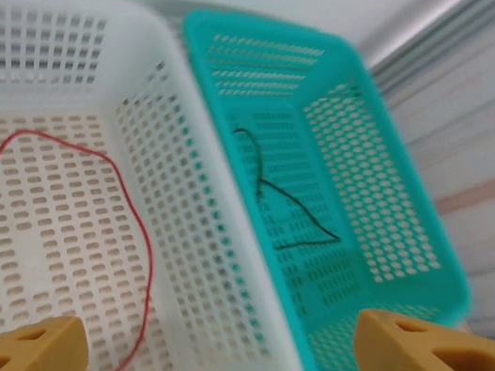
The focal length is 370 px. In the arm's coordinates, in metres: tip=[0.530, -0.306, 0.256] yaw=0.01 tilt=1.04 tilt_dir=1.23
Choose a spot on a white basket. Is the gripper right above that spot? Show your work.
White basket: pixel (18, 54)
Spot straight below the gripper: (62, 366)
Gap right in the image ≈ -0.085 m
Gap up in the image ≈ 0.217 m
Image right, in the arm's axes = (cos(yaw), sin(yaw)) = (cos(0.01), sin(0.01)) = (1.000, 0.010)
Image up, in the arm's axes = (-sin(yaw), cos(yaw)) = (-0.010, 1.000)
Move = gap right · image right + gap up · image up = -0.085 · (1.000, 0.010) + 0.217 · (-0.010, 1.000) = (-0.087, 0.216) m
New position = tip + move = (0.530, -0.306) + (-0.087, 0.216) = (0.443, -0.090) m
Length of the move = √((-0.087)² + 0.216²) = 0.233 m
Lined up (within 0.02 m)? 0.233 ≥ 0.02, so no
